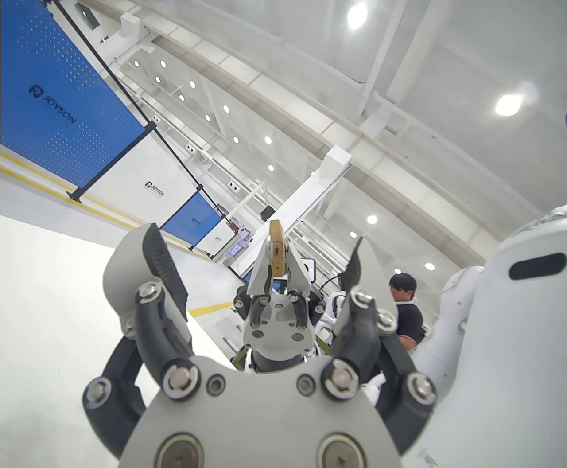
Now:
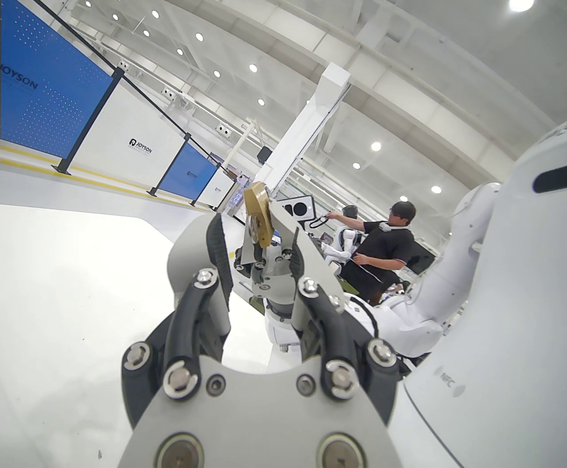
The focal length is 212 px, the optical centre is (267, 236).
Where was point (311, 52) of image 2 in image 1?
[319, 135]
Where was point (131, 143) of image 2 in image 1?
[147, 185]
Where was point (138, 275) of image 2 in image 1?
hidden
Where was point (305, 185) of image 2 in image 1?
[303, 246]
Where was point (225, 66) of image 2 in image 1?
[244, 135]
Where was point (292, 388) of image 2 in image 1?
on the gripper
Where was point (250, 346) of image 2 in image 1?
hidden
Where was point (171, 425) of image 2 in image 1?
on the gripper
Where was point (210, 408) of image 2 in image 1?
on the gripper
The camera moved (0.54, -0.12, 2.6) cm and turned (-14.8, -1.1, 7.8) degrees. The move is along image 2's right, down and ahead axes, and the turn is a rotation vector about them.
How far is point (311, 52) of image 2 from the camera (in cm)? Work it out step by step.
Same point in image 1: (319, 135)
Lens distortion: too large to triangulate
Depth by eye ≈ 502.2 cm
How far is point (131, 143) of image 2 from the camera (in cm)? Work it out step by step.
Same point in image 1: (147, 185)
Lens distortion: small
Without the rotation = (147, 185) rotated by (14.8, 1.1, -7.8) degrees = (131, 142)
Parallax in y = 142 - 143 = -1 px, too small to triangulate
Depth by eye ≈ 281.8 cm
